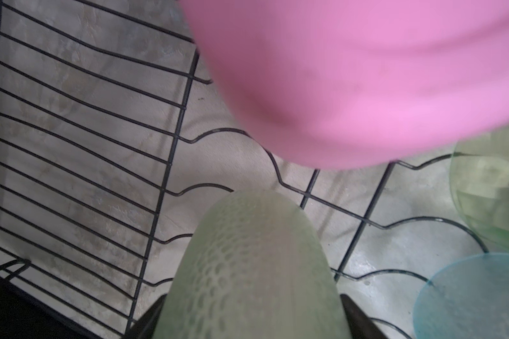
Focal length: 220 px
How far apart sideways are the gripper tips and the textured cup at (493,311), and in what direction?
Right by 10.7 centimeters.
